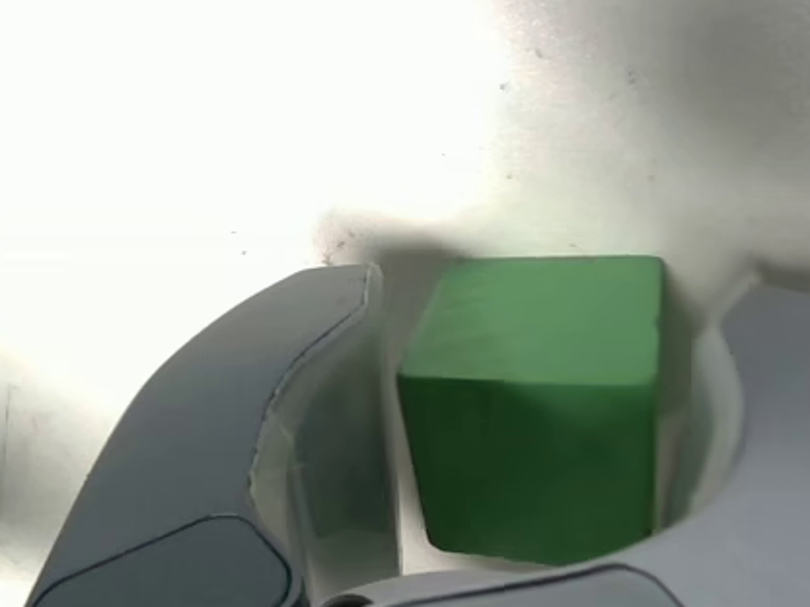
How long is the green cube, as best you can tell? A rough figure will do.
2 inches
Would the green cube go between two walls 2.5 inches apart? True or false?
true
